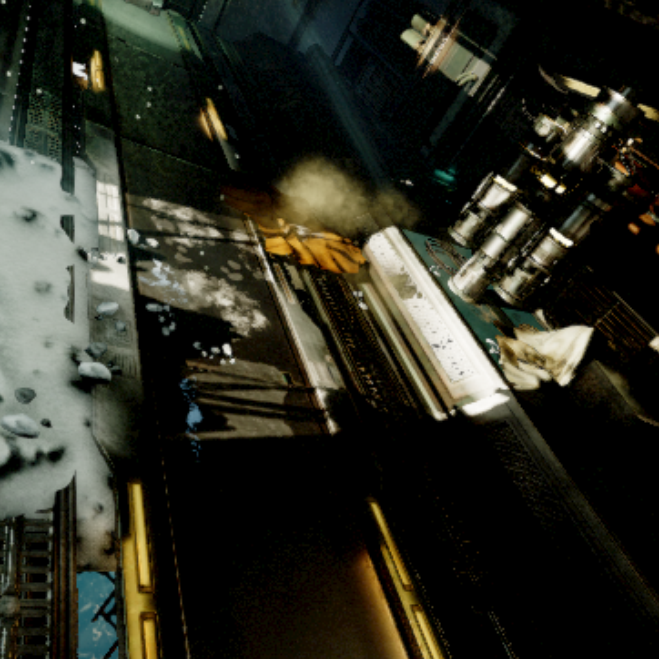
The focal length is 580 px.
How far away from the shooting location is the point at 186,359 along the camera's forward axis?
424 cm

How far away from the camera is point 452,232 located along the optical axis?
7.12 meters

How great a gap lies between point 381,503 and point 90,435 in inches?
81.1

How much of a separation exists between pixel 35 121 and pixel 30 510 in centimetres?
450

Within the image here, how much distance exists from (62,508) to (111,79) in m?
6.68

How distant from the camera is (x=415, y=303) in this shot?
22.0 ft

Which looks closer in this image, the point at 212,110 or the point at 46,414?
the point at 46,414

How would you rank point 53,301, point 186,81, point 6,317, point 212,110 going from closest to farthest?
point 6,317 → point 53,301 → point 212,110 → point 186,81

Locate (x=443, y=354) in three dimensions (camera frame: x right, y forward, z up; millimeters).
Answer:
(1140, 6154, -267)

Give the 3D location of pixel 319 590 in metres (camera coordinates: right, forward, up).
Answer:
(-0.07, 3.33, -1.53)

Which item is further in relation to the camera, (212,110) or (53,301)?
(212,110)

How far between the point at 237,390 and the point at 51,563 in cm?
193

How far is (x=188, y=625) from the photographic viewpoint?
2.74 metres

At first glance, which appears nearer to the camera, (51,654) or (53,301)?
(51,654)

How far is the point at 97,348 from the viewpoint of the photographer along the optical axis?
3.69m

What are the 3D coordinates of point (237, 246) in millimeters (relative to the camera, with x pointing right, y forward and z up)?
(-969, 5996, 846)

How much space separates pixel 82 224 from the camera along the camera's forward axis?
4791 mm

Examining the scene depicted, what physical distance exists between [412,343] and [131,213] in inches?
123

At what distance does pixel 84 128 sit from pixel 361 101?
24.8 ft

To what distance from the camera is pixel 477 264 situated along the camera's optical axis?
676cm

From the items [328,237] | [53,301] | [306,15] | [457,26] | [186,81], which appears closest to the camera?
[53,301]

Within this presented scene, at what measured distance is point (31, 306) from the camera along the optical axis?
371 cm

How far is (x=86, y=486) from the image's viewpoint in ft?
9.75
